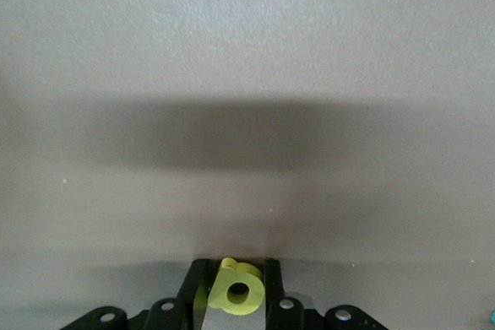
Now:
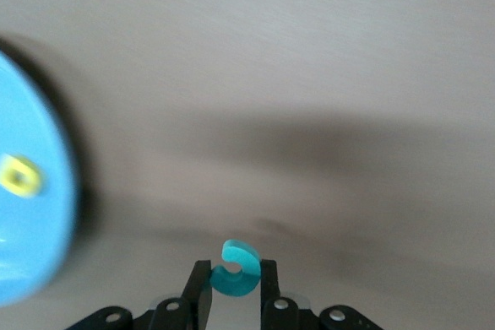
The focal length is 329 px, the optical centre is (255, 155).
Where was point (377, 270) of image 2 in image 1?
[384, 215]
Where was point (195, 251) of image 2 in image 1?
[127, 229]
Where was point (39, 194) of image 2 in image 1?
out of view
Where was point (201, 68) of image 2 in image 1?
out of view
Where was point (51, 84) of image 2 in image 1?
out of view
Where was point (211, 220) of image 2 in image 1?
[145, 178]
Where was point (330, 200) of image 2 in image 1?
[316, 123]
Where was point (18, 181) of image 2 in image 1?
out of view
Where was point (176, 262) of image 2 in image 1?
[99, 249]
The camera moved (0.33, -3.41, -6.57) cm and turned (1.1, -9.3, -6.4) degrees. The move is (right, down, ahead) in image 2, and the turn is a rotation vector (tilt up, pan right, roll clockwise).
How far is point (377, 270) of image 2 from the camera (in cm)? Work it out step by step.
Match in image 1: (384, 215)
Lens distortion: small
Corrected for the turn = (384, 215) rotated by (-1.1, 9.3, 6.4) degrees = (442, 245)
Disparity in x = 442 - 377 = 65 px
Pixels from centre = 442 - 255 = 187 px
Depth = (focal length · move right - pixels from centre · move ahead) / disparity = (329 · 0.33 - 187 · (-6.57)) / 65 = (108.57 - (-1228.59)) / 65 = 1337.16 / 65 = 20.6 cm
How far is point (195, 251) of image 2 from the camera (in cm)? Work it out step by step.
Match in image 1: (127, 229)
Lens distortion: small
Corrected for the turn = (127, 229) rotated by (-1.1, 9.3, 6.4) degrees = (178, 221)
Disparity in y = 221 - 251 = -30 px
Pixels from centre = 221 - 155 = 66 px
Depth = (focal length · move down - pixels from centre · move ahead) / disparity = (329 · (-3.41) - 66 · (-6.57)) / (-30) = (-1121.89 - (-433.62)) / (-30) = -688.27 / (-30) = 22.9 cm
